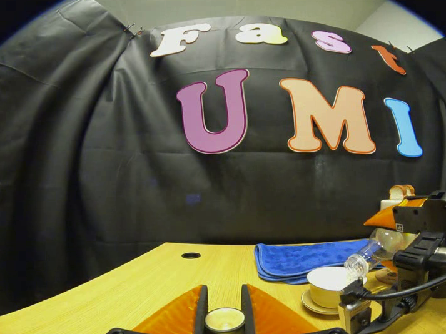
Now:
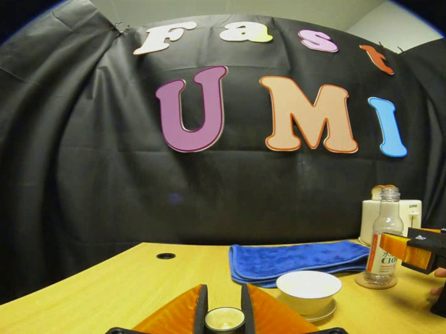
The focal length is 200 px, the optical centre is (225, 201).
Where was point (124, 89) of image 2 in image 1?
[144, 91]
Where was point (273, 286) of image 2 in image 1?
[302, 282]
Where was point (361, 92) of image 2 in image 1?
[377, 92]
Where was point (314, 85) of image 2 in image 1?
[332, 86]
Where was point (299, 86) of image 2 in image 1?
[317, 88]
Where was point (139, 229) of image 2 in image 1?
[163, 229]
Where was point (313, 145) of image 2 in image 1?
[333, 146]
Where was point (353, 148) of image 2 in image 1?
[371, 149]
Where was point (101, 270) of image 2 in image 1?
[128, 270]
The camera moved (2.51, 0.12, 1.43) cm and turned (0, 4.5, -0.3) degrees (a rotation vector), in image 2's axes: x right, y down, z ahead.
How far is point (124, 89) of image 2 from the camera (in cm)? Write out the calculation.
Match in image 1: (144, 91)
Lens distortion: too large to triangulate
Depth ≈ 57.7 cm
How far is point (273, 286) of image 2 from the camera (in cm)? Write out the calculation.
Match in image 1: (302, 282)
Lens distortion: too large to triangulate
Depth ≈ 30.2 cm
